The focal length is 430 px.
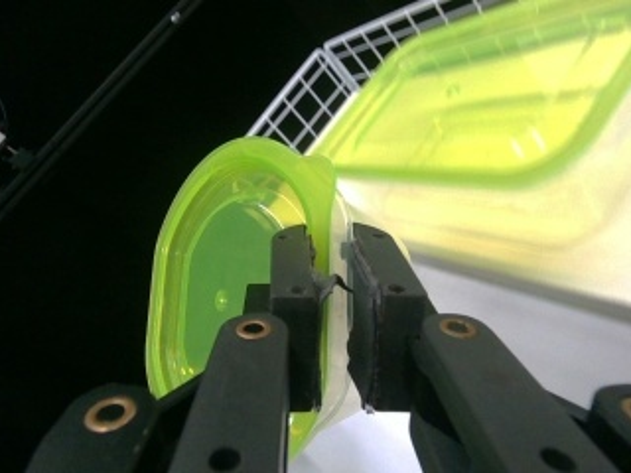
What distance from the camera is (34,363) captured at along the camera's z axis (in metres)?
1.044

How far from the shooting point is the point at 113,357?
45.29 inches

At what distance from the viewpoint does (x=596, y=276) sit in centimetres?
15.1

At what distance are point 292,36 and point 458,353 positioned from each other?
1.350m

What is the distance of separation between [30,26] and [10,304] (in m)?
0.654

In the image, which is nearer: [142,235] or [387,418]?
[387,418]

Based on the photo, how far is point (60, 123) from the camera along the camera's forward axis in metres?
0.991

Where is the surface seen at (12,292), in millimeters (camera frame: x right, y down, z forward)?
(-733, 136, 990)

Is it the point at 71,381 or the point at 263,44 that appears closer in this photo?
the point at 71,381

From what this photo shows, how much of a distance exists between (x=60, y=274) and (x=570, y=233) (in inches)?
45.32

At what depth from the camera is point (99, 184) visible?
105.5cm

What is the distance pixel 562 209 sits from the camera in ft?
0.575

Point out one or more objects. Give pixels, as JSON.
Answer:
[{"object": "white wire basket", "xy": [308, 95]}]

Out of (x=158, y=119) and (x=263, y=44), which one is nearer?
(x=158, y=119)

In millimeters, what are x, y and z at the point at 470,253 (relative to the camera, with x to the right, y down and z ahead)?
(68, 7, 192)

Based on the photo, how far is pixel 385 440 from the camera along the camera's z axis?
1.279 ft

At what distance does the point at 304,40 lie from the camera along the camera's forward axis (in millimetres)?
1290

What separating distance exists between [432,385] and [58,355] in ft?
4.094
